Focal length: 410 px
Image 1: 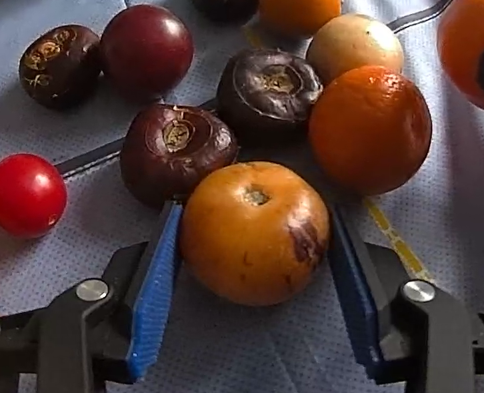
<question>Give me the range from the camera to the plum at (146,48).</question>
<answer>147 mm</answer>
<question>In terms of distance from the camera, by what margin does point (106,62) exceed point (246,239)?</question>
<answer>47 mm</answer>
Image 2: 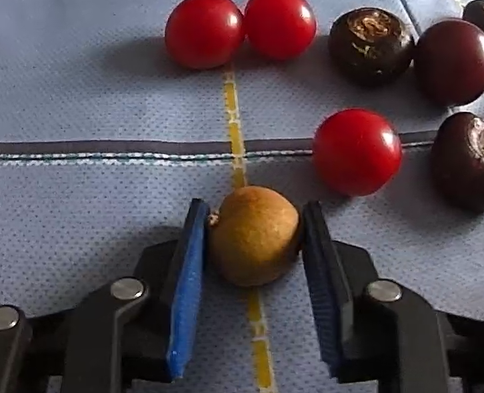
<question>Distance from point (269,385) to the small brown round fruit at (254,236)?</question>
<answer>45 mm</answer>
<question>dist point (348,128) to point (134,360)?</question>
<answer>96 mm</answer>
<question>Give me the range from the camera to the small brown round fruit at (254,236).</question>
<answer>110 mm</answer>
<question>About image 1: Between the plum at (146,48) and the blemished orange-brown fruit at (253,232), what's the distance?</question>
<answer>87 mm</answer>
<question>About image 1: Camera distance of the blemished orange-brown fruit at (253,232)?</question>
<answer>106 mm</answer>
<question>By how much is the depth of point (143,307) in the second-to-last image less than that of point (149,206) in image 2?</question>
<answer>54 mm</answer>
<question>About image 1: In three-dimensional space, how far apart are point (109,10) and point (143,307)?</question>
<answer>174 mm</answer>
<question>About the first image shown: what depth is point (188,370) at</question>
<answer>120 mm</answer>
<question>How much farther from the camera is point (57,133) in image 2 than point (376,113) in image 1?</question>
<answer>22 mm</answer>
